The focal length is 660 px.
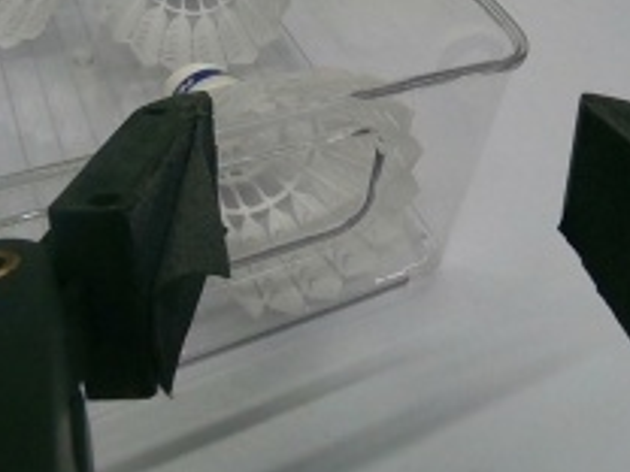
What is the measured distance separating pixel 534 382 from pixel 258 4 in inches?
6.15

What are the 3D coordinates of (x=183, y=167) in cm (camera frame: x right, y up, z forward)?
(-1.8, 1.0, 9.3)

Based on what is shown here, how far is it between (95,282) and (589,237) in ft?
0.24

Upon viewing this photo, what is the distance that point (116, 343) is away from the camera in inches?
3.23

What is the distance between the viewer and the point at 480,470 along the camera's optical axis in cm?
15.4

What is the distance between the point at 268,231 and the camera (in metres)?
0.14

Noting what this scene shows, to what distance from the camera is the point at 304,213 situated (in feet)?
0.46

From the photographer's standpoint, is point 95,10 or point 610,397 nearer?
point 610,397

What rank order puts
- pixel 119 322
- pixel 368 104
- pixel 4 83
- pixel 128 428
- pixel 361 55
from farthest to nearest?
pixel 361 55, pixel 4 83, pixel 128 428, pixel 368 104, pixel 119 322

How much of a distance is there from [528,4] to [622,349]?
17.7 cm

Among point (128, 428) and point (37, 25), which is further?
point (37, 25)

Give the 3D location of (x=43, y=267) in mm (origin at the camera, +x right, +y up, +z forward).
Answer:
(-30, -3, 75)

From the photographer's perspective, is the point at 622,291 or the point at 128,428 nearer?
the point at 622,291

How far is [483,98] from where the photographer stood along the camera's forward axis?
0.13 m

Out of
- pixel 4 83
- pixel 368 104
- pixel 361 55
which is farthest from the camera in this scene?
pixel 361 55

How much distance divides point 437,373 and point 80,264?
113 millimetres

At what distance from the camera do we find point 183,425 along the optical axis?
156 mm

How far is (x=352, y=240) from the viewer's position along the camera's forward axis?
15.4 centimetres

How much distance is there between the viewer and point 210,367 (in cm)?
16.5

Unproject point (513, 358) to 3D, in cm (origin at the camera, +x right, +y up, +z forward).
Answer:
(5.3, -3.2, 17.4)

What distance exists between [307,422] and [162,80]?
0.436ft

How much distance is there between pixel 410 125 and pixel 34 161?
0.13 m

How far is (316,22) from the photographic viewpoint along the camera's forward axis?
0.26m
